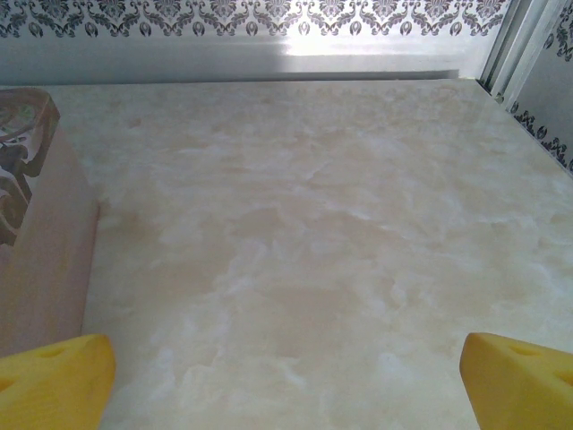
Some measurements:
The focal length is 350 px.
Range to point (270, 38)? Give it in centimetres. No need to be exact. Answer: Close to 41 centimetres.
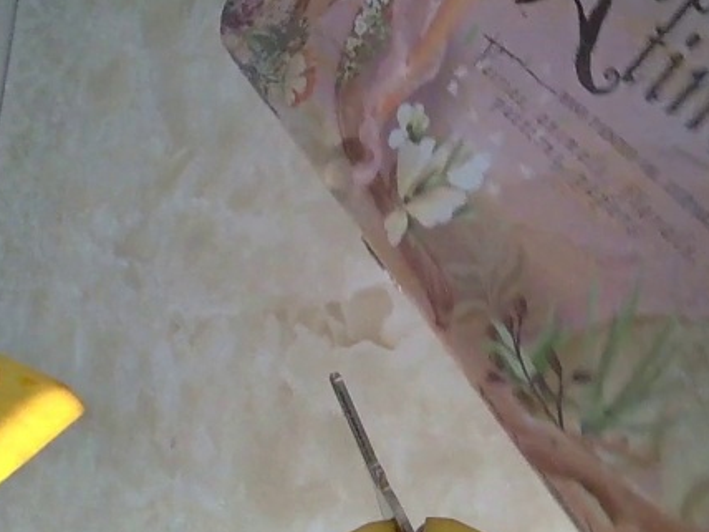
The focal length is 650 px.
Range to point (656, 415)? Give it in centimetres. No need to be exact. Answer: Close to 11 centimetres.
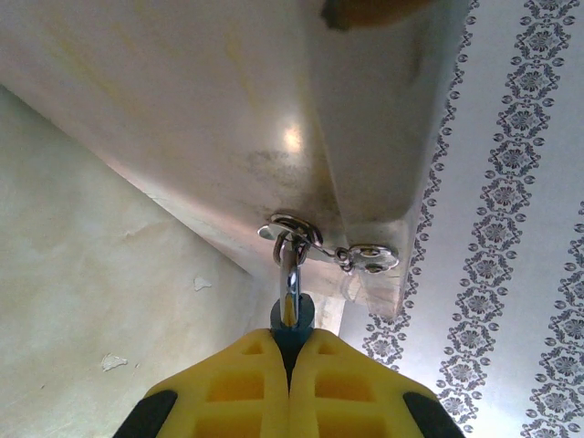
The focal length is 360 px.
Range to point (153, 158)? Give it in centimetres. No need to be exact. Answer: Close to 9 centimetres.
